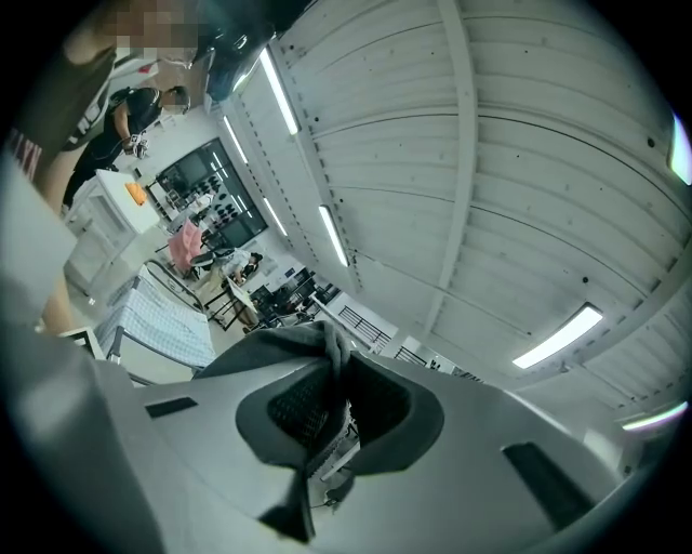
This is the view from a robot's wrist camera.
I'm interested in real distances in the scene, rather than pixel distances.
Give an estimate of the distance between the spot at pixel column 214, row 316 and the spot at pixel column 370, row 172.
3.62m.
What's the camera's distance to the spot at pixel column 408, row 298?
2.87m.
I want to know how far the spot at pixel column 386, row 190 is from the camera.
1.73m.
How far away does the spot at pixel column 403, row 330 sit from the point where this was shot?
3.26m.
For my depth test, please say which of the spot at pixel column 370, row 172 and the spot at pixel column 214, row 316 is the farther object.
The spot at pixel column 214, row 316.
